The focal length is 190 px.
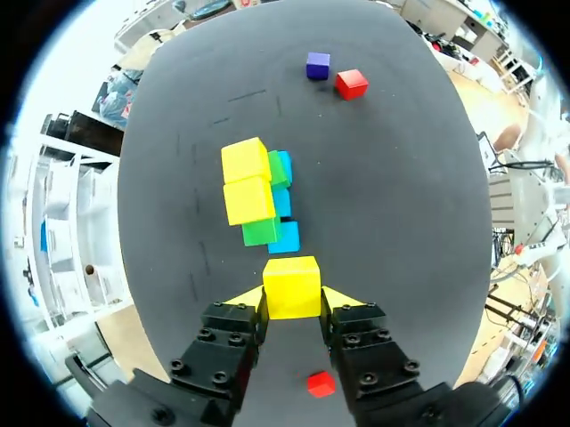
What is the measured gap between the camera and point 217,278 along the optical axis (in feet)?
0.73

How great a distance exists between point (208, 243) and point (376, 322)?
0.22 metres

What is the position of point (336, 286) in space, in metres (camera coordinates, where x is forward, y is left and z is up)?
(0.209, -0.051, -0.083)

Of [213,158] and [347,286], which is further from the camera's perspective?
[213,158]

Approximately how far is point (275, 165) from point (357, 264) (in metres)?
0.14

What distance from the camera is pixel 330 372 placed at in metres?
0.20

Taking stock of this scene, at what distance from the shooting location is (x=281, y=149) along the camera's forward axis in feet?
0.72

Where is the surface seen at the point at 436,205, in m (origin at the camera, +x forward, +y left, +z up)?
(0.197, -0.191, 0.017)

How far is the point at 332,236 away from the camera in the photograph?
211 millimetres

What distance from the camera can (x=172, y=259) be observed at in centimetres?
23.1

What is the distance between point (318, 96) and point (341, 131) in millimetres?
62

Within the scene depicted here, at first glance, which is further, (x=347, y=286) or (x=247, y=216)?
(x=347, y=286)

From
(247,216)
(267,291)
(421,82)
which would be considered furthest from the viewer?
(421,82)

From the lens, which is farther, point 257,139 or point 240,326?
point 257,139

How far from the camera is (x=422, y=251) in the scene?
0.650 ft

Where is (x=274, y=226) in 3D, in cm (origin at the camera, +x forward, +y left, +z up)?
(15.9, 1.6, -0.8)

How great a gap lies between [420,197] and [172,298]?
15.26 inches

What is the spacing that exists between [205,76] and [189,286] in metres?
0.35

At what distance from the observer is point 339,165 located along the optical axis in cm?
21.1

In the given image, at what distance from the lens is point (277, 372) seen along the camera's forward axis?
0.699 ft

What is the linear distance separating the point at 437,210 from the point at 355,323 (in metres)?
0.22

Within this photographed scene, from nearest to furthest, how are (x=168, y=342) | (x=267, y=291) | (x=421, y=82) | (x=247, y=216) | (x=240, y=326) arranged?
(x=240, y=326) → (x=267, y=291) → (x=247, y=216) → (x=421, y=82) → (x=168, y=342)

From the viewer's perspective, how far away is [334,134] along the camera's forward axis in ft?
0.70
